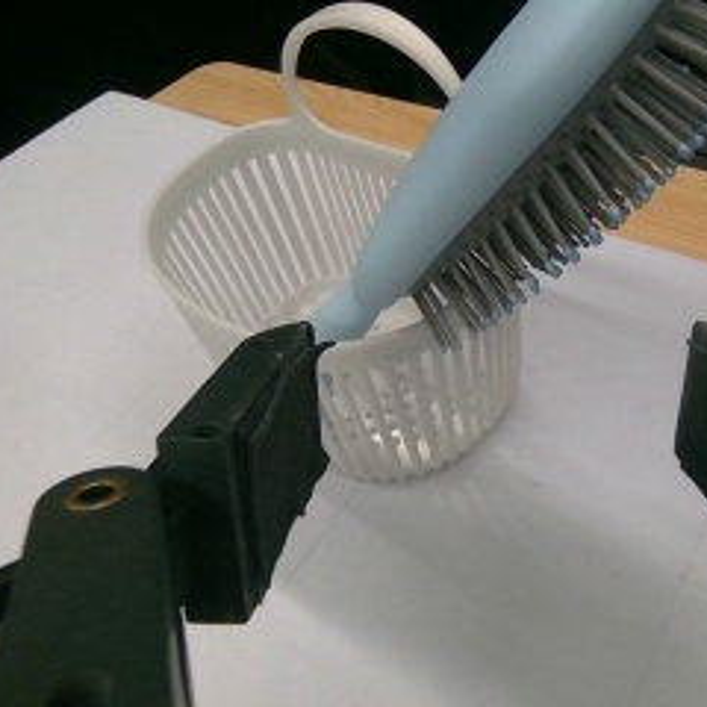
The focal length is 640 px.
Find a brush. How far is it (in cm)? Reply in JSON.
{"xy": [590, 101], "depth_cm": 11.0}
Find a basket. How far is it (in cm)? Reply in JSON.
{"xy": [260, 216], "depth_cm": 27.6}
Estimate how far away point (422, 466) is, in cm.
24.4
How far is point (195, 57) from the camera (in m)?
1.304
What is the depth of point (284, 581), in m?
0.231
